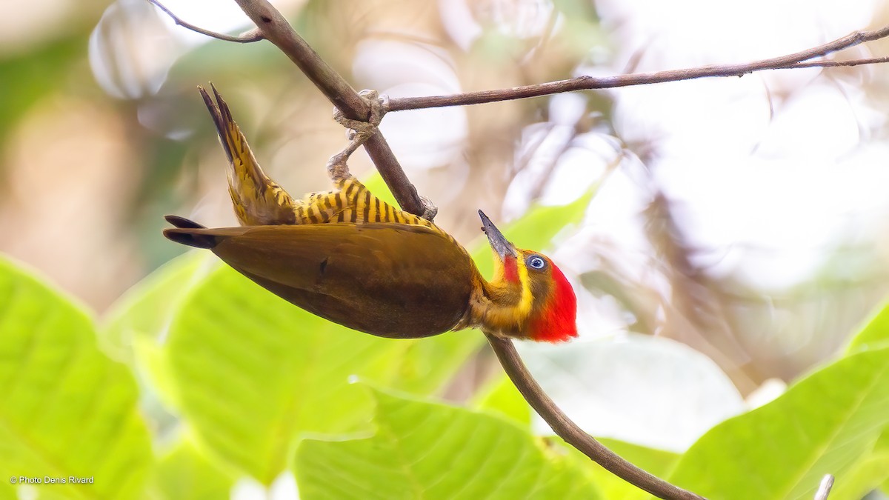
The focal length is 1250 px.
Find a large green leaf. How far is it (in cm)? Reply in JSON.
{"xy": [297, 364], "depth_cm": 52.8}
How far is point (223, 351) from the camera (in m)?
0.52
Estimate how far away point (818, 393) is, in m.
0.46
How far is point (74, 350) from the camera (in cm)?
50.5
